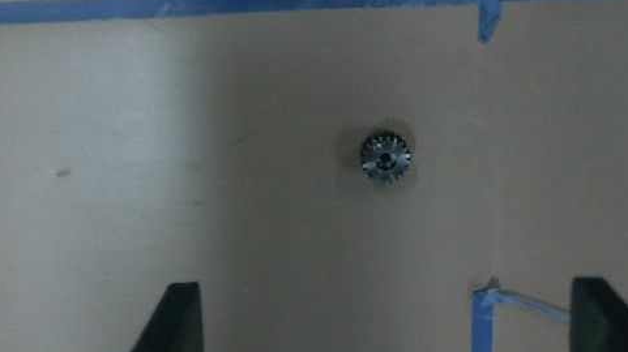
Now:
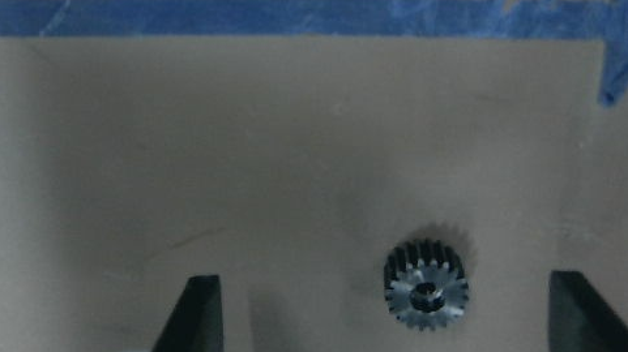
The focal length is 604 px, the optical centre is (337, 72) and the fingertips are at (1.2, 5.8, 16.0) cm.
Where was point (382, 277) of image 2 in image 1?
[359, 156]
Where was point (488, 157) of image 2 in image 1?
[418, 77]
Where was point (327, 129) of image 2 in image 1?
[321, 65]
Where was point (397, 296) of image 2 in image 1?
[367, 162]
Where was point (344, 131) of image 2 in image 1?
[331, 65]
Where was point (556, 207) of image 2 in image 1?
[461, 107]
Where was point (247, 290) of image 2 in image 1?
[277, 171]
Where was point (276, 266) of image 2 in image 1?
[294, 153]
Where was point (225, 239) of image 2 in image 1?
[264, 137]
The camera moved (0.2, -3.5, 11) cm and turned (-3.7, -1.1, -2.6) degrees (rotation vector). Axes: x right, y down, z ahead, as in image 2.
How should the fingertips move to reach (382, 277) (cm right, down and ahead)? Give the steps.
Same point in image 1: (359, 156)
Lens distortion: small
Without the rotation = (359, 156) rotated by (3.7, 1.1, 2.6) degrees = (367, 118)
Disparity in y = 118 − 277 = -159 px
Pixels from centre = 118 − 72 = 46 px
Depth = (focal length × move down − pixels from centre × move ahead) ÷ disparity = (604 × (-3.5) − 46 × 11) ÷ (-159) = (-2114 − 506) ÷ (-159) = -2620 ÷ (-159) = 16.5 cm
Right of the camera = (x − centre x) × depth ÷ focal length = (382 − 337) × 16.5 ÷ 604 = 1.2 cm
Down from the camera = (y − centre y) × depth ÷ focal length = (277 − 72) × 16.5 ÷ 604 = 5.6 cm
From the fingertips = (right, down, depth) − fingertips = (1.2, 5.6, 16.5) − (1.2, 5.8, 16.0) = (0.0, -0.2, 0.5) cm
Between the fingers? yes
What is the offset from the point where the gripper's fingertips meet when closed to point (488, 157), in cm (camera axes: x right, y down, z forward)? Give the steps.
Same point in image 1: (418, 77)
Lens distortion: small
Without the rotation = (418, 77) rotated by (3.7, 1.1, 2.6) degrees = (431, 42)
Disparity in y = 42 − 157 = -115 px
Pixels from centre = 42 − 72 = -30 px
Depth = (focal length × move down − pixels from centre × move ahead) ÷ disparity = (604 × (-3.5) − (-30) × 11) ÷ (-115) = (-2114 − (-330)) ÷ (-115) = -1784 ÷ (-115) = 15.5 cm
Right of the camera = (x − centre x) × depth ÷ focal length = (488 − 337) × 15.5 ÷ 604 = 3.9 cm
Down from the camera = (y − centre y) × depth ÷ focal length = (157 − 72) × 15.5 ÷ 604 = 2.2 cm
From the fingertips = (right, down, depth) − fingertips = (3.9, 2.2, 15.5) − (1.2, 5.8, 16.0) = (2.7, -3.6, -0.5) cm
Between the fingers? no
